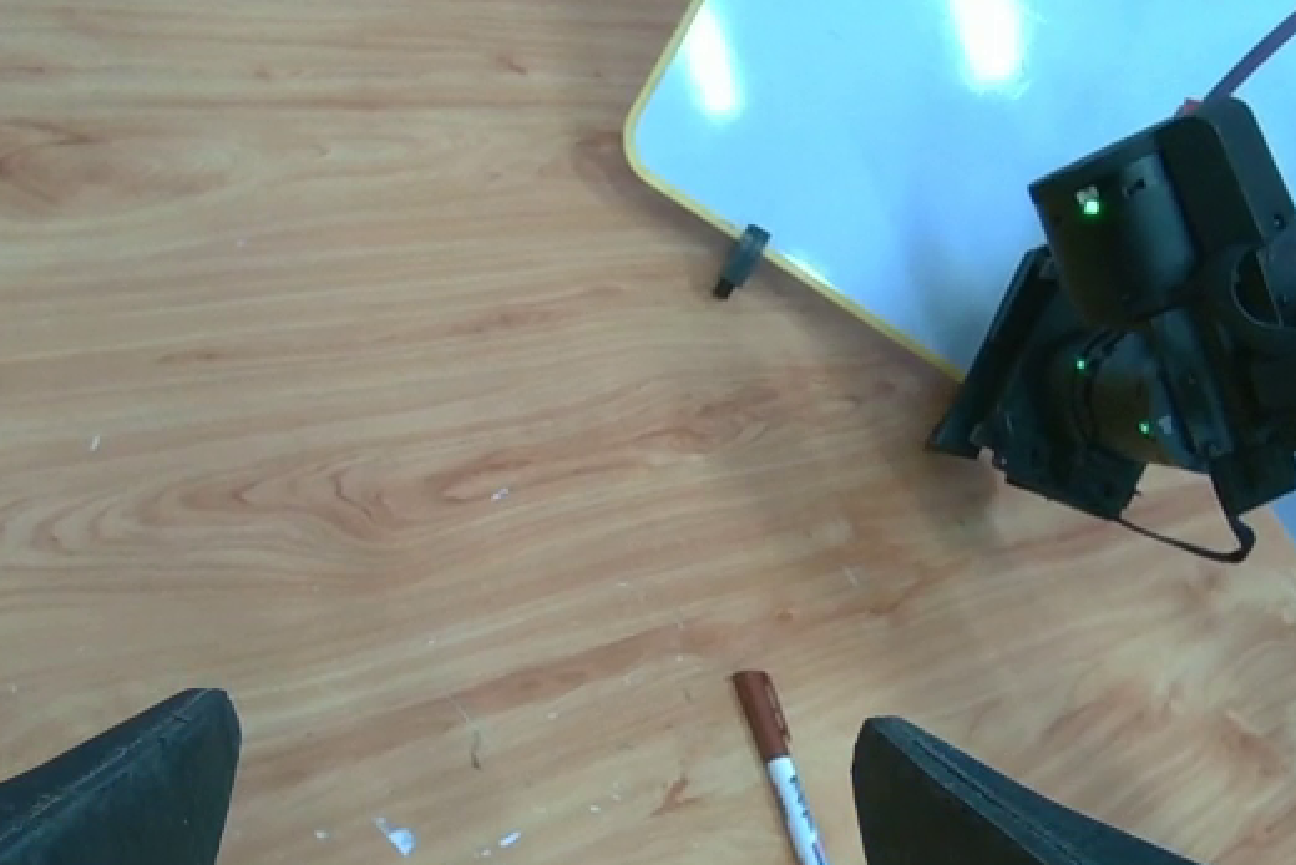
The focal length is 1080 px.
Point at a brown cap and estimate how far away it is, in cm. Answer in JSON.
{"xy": [756, 694], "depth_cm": 46.2}
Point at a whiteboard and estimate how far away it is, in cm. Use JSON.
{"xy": [853, 120], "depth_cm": 54.5}
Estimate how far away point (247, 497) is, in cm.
42.4
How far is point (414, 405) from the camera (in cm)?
47.3
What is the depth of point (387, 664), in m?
0.414
